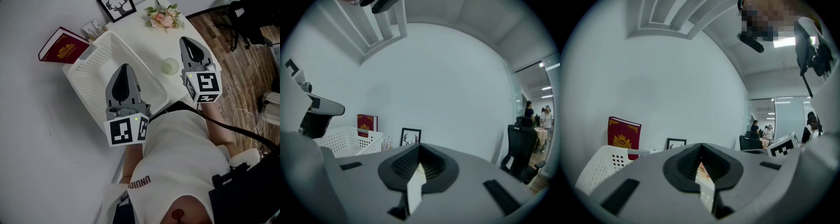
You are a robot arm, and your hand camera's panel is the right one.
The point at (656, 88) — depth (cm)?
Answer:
38.7 centimetres
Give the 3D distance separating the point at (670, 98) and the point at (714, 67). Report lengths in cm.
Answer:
74.3 centimetres
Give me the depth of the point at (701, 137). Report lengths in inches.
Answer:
25.0 inches
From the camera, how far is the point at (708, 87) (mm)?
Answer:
719 millimetres
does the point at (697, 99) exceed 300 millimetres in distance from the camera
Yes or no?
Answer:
yes
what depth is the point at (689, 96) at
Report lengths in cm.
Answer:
55.8 centimetres
